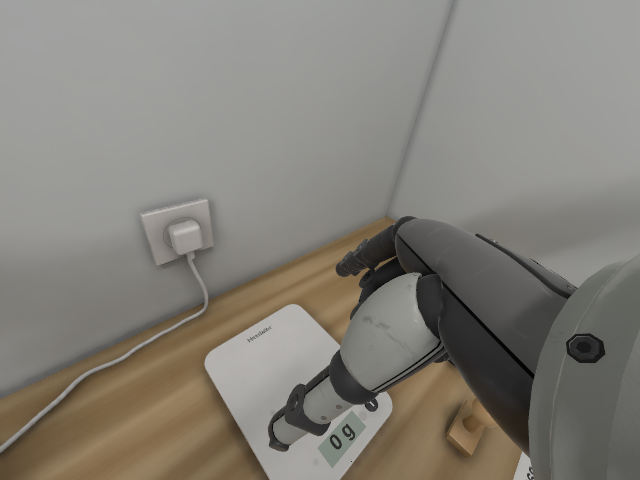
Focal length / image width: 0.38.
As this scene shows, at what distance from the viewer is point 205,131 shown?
330 millimetres

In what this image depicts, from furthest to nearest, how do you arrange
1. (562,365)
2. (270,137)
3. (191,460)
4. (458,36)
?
(458,36) > (270,137) > (191,460) > (562,365)

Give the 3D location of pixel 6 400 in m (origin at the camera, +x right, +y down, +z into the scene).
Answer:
(-0.372, 0.190, 0.312)

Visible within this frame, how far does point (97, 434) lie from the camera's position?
0.298 m

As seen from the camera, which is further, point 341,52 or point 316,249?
point 316,249

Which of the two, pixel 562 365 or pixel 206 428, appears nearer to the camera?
pixel 562 365

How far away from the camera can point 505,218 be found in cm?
58.4

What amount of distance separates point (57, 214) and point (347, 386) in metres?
0.345

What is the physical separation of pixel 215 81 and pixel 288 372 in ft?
1.251

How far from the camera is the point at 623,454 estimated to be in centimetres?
2.6

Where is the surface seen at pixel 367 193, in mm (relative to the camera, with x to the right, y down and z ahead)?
(122, -120, 678)

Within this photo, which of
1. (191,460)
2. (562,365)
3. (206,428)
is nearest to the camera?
(562,365)

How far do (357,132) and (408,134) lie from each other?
211mm

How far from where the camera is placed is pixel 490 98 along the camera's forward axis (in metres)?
0.533

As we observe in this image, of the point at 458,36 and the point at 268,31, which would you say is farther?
the point at 458,36

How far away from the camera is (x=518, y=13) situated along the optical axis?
0.465 meters

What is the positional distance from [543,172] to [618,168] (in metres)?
0.097

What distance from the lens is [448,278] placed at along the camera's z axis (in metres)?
0.069

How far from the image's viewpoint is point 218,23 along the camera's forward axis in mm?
283

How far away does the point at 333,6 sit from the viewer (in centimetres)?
36.2

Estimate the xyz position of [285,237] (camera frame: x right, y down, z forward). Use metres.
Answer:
(-0.071, -0.005, 0.542)

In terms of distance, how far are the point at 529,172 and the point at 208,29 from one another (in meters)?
0.598

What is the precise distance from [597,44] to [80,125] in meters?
0.712
